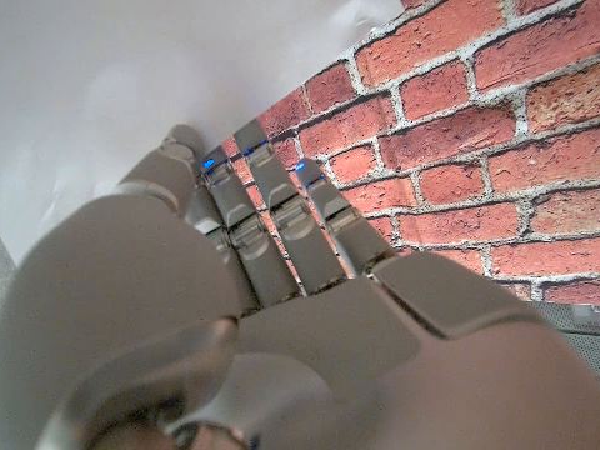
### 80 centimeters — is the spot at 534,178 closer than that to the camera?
Yes

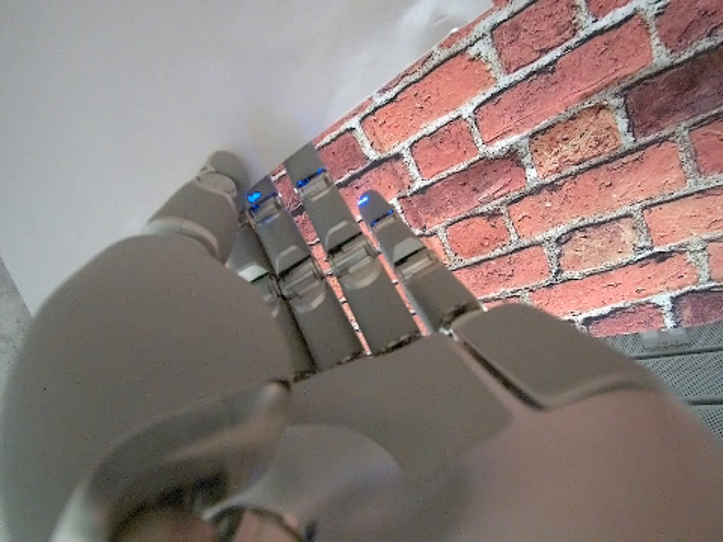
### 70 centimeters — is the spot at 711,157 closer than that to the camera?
Yes

